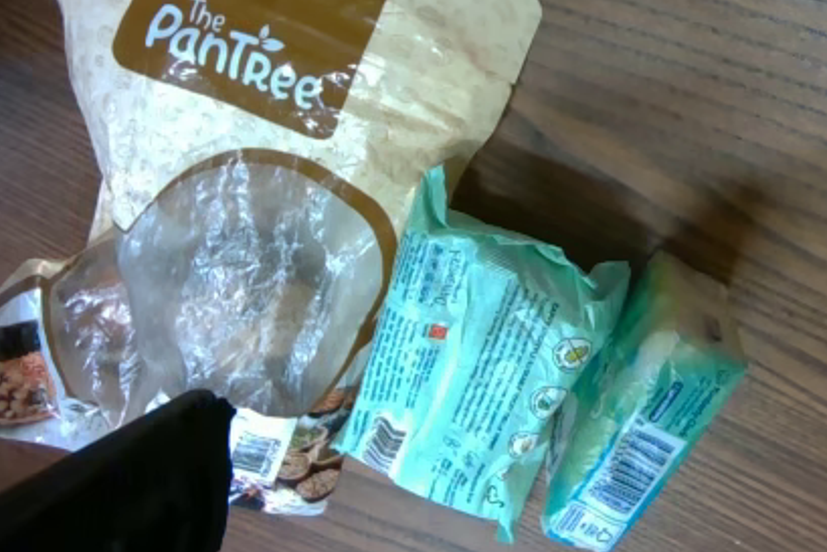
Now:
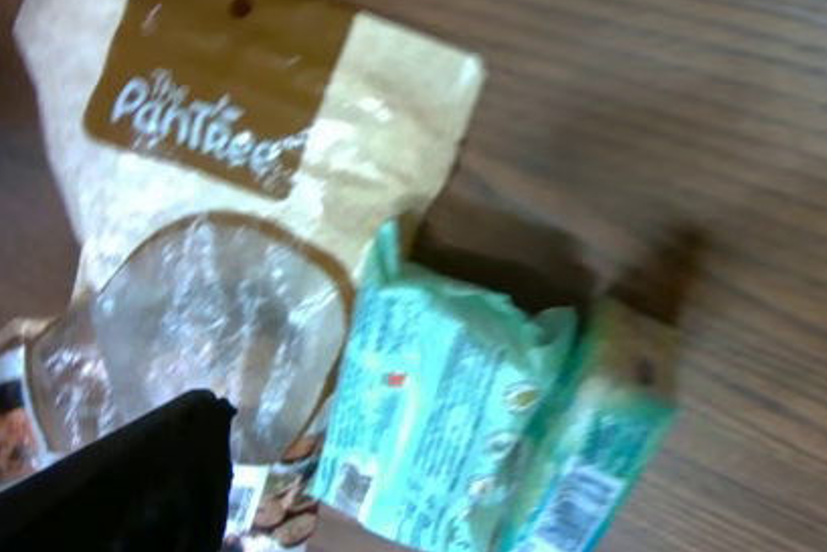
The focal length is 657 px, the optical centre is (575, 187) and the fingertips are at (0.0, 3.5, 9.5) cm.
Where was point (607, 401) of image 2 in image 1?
[675, 357]
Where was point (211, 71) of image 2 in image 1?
out of view
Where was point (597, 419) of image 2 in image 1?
[663, 375]
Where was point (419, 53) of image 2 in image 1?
out of view
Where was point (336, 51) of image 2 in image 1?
out of view
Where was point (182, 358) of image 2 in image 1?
[213, 303]
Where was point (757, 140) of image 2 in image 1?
out of view
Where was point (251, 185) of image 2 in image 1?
[293, 121]
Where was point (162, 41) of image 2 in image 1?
out of view
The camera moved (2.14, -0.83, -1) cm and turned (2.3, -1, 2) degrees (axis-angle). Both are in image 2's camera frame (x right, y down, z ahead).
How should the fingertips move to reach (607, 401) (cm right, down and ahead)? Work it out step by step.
Same point in image 1: (675, 357)
Lens distortion: small
Without the rotation = (675, 357) rotated by (-2.3, 1, -2) degrees = (694, 382)
Disparity in x = 694 − 607 = 87 px
Pixels from centre = 694 − 575 = 119 px
Depth = (focal length × move right − pixels from centre × move ahead) / disparity = (657 × 2.14 − 119 × (-1)) / 87 = (1405.98 − (-119)) / 87 = 1524.98 / 87 = 17.5 cm
Right of the camera = (x − centre x) × depth / focal length = (607 − 575) × 17.5 / 657 = 0.9 cm
Down from the camera = (y − centre y) × depth / focal length = (401 − 187) × 17.5 / 657 = 5.7 cm
From the fingertips = (right, down, depth) − fingertips = (0.9, 5.7, 17.5) − (0.0, 3.5, 9.5) = (0.9, 2.2, 8.0) cm
Would the fingertips close on that exact spot? no
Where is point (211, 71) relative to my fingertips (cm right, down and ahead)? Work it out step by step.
Same point in image 1: out of view, so can't triangulate
Estimated depth ≈ 20.5 cm
Right of the camera = (x − centre x) × depth / focal length = (211 − 575) × 20.5 / 657 = -11.4 cm
Down from the camera = (y − centre y) × depth / focal length = (71 − 187) × 20.5 / 657 = -3.6 cm
From the fingertips = (right, down, depth) − fingertips = (-11.4, -3.6, 20.5) − (0.0, 3.5, 9.5) = (-11.4, -7.1, 11.0) cm
Would the fingertips close on that exact spot? no
